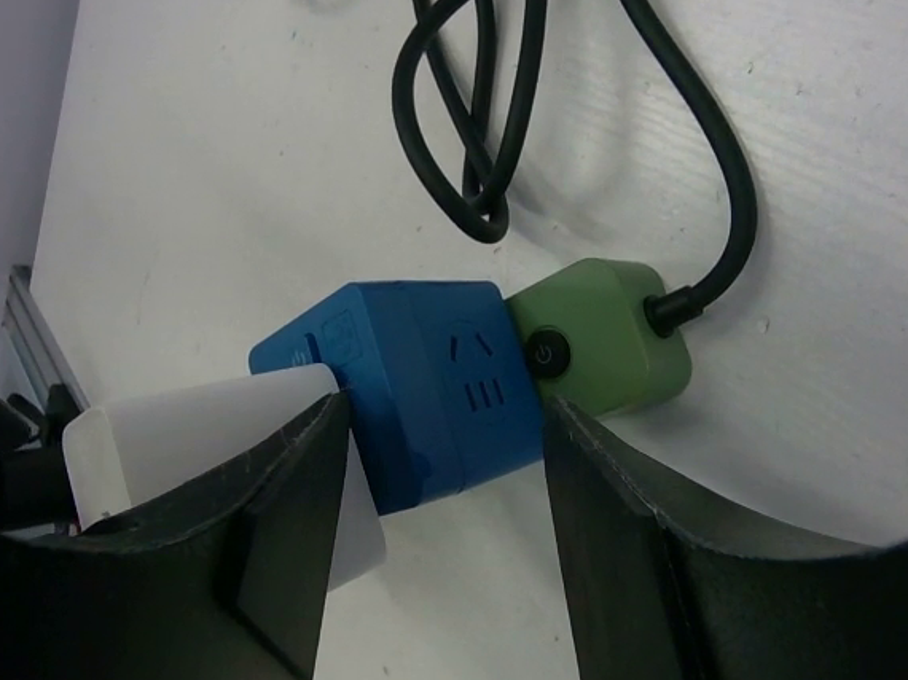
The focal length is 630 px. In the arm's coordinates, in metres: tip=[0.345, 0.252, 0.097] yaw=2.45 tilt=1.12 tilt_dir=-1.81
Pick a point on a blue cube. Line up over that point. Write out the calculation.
Blue cube: at (421, 381)
Where the gripper would land: (615, 399)
Error right in the picture ~ -0.011 m
Error up in the picture ~ 0.007 m
Picture right, in the arm's axes = (cos(yaw), sin(yaw)) = (cos(2.45), sin(2.45)) = (-0.770, 0.638)
Picture up, in the arm's axes = (-sin(yaw), cos(yaw)) = (-0.638, -0.770)
Move = error right * picture right + error up * picture up = -0.011 * (-0.770, 0.638) + 0.007 * (-0.638, -0.770) = (0.004, -0.012) m
Goal = tip + move = (0.345, 0.252) + (0.004, -0.012) = (0.349, 0.240) m
Length of the move = sqrt(0.004**2 + (-0.012)**2) = 0.013 m
Lined up to begin with (within 0.02 m)? 0.013 < 0.02, so yes
